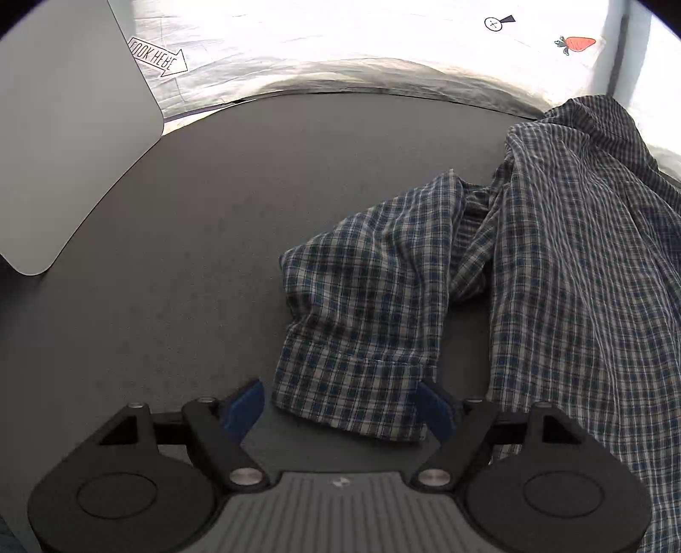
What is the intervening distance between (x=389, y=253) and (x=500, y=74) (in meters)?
0.430

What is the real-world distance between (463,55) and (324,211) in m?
0.389

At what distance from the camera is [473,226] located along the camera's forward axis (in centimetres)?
22.5

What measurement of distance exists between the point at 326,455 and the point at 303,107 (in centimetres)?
46.8

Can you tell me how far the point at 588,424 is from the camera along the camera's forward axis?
14.2 cm

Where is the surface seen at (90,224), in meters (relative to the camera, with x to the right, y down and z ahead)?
(-0.335, -0.115, 0.321)

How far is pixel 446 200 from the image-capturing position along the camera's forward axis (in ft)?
0.722

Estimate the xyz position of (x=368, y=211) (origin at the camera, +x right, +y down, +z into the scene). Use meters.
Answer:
(0.023, -0.076, 0.238)

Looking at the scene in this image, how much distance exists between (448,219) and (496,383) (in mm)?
119

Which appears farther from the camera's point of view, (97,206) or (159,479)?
(97,206)

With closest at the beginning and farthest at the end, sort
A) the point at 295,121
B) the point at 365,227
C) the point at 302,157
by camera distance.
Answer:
the point at 365,227 → the point at 302,157 → the point at 295,121

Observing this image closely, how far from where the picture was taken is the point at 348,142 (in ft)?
1.093

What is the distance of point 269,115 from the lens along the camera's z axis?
411 millimetres

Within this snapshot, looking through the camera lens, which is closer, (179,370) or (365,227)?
(179,370)

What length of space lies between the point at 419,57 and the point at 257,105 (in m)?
0.283

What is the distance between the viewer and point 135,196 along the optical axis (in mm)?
335

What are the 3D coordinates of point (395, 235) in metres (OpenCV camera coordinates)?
(0.040, -0.053, 0.219)

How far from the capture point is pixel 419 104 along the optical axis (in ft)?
1.299

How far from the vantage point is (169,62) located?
372 mm

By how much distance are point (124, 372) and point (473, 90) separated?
583 mm

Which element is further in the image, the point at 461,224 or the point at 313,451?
the point at 461,224

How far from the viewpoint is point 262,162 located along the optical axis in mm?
327

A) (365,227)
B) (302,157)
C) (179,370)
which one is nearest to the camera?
(179,370)
